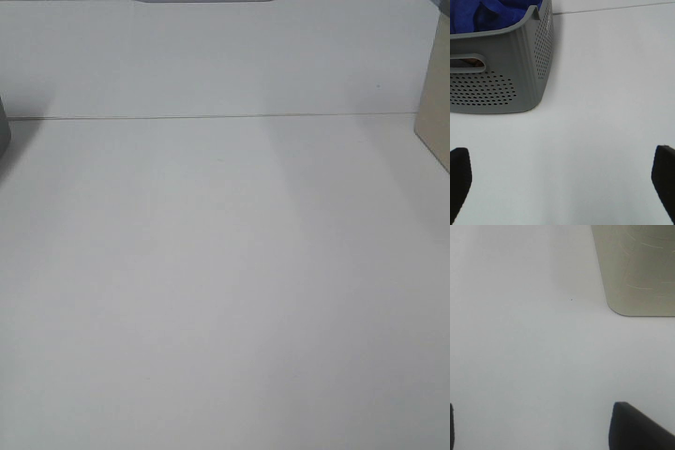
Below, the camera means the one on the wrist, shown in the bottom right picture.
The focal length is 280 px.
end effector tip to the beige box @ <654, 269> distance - 0.284 m
